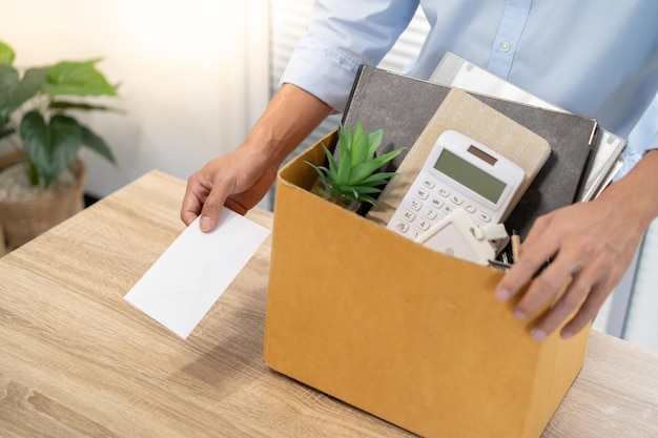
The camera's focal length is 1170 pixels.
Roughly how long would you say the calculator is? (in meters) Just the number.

0.16

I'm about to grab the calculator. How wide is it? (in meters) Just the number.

0.11

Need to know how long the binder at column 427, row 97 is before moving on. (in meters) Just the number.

0.29

